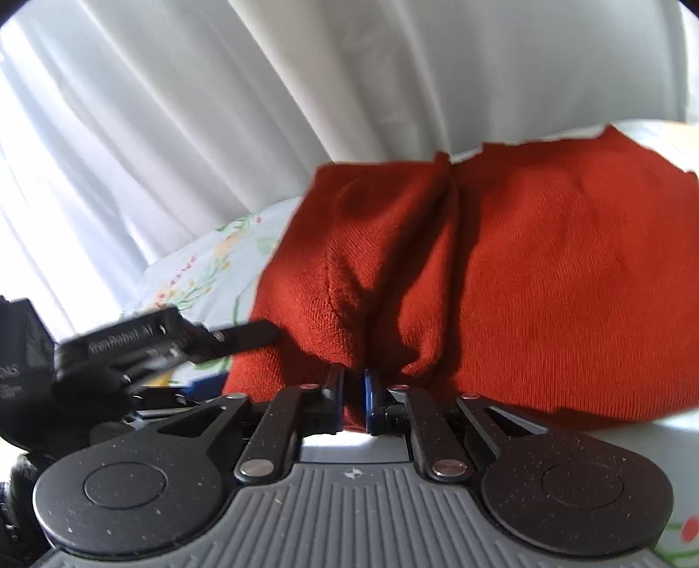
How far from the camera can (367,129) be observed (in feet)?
1.27

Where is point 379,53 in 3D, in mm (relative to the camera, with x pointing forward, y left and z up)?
(303, -27, 280)

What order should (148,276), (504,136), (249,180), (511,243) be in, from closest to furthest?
(511,243), (504,136), (249,180), (148,276)

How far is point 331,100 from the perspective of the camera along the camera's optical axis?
13.65 inches

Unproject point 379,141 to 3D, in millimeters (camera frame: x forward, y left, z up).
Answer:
(402, -31, 204)

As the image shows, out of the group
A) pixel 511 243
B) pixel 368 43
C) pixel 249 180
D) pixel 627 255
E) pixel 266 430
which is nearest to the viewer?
pixel 266 430

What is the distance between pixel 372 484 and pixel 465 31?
0.39 metres

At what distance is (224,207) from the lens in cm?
55.4

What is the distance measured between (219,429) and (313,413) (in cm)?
3.0

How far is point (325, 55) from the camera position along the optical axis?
31.1 cm

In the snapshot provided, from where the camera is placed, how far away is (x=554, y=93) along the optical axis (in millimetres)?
273

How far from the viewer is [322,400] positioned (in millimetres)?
96

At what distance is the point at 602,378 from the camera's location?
0.402 feet

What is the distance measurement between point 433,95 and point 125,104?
491mm

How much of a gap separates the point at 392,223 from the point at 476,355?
0.10m

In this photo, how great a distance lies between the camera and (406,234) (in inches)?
8.39

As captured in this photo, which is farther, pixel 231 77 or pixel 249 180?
pixel 249 180

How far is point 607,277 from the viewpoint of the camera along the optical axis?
0.492ft

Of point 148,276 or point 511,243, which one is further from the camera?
point 148,276

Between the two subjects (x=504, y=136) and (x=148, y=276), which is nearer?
(x=504, y=136)

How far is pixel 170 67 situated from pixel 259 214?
0.929ft

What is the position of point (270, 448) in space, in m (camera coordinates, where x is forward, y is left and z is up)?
(0.062, 0.018, -0.032)

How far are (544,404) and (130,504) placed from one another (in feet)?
0.54
